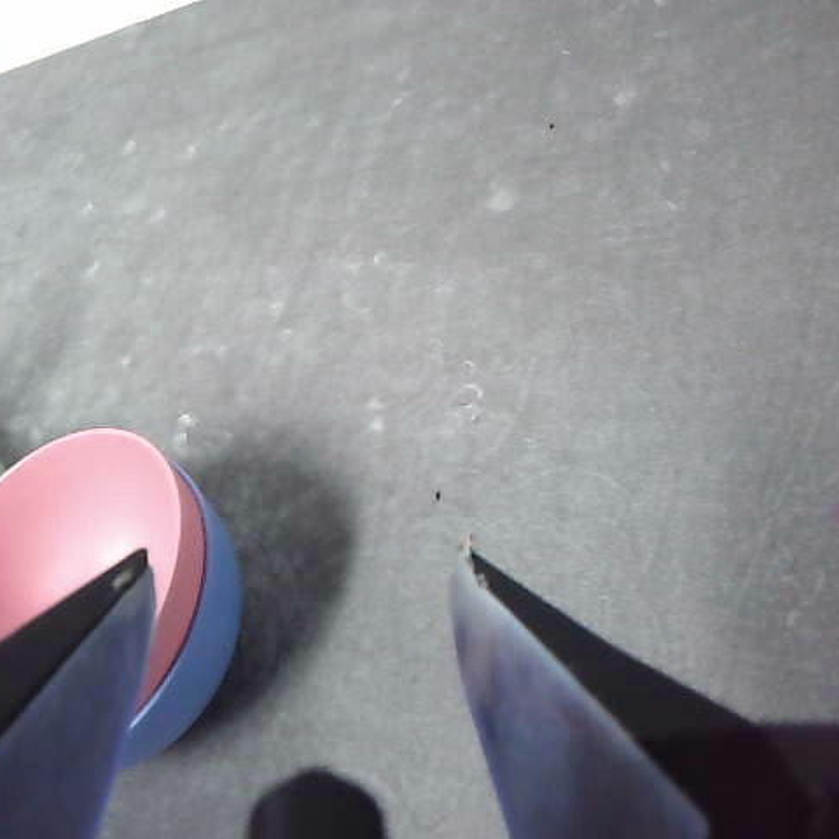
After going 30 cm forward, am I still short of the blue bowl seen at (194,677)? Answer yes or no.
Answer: no
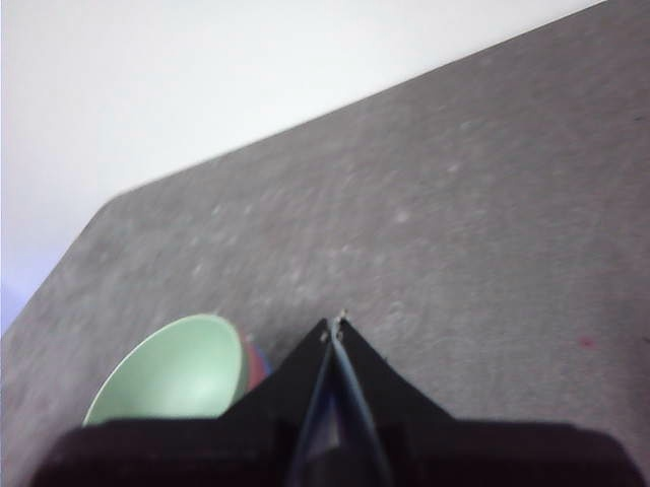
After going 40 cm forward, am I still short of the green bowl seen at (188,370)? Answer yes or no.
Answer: no
